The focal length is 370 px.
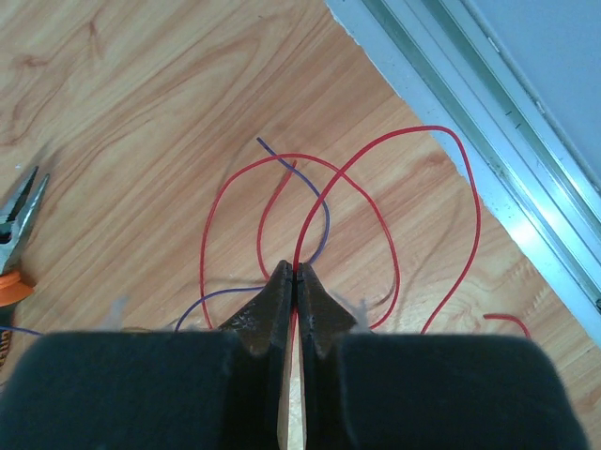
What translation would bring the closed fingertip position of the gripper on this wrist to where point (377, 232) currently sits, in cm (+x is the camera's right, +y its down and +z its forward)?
(5.2, -1.4, 6.0)

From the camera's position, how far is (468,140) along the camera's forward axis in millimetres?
219

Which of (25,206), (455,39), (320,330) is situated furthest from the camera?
(455,39)

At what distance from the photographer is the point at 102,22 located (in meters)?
0.192

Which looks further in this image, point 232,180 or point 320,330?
point 232,180

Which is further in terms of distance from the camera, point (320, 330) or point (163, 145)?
point (163, 145)

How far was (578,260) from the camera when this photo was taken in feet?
0.759

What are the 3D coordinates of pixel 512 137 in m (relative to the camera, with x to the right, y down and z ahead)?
(0.134, -0.054, 0.227)

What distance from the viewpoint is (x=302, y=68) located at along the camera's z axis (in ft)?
0.637

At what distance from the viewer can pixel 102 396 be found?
31mm

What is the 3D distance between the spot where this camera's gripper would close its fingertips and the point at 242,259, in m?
0.069

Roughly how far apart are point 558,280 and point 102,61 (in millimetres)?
298

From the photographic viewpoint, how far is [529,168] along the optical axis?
0.228 metres

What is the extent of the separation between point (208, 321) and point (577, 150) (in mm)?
261

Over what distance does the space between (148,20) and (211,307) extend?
163mm

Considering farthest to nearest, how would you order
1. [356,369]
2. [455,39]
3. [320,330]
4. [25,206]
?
[455,39] → [25,206] → [320,330] → [356,369]

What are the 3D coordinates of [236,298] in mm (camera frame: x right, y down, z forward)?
(-37, 45, 217)

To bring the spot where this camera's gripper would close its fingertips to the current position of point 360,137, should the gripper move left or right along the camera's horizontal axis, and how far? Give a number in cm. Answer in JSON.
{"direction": "right", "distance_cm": 4.0}

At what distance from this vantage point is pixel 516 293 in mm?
213

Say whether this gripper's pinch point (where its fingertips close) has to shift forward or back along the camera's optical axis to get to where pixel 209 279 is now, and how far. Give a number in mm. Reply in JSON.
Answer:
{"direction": "forward", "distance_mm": 67}

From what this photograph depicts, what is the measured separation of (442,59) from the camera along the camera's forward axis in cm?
21.4

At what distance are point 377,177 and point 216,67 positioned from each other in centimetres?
10.6

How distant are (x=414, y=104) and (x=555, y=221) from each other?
119 millimetres

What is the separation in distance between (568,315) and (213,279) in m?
0.212

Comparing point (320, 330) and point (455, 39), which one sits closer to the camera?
point (320, 330)

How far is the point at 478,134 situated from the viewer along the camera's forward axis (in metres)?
0.221

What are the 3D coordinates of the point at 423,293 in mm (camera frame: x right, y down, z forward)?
(74, 42, 215)
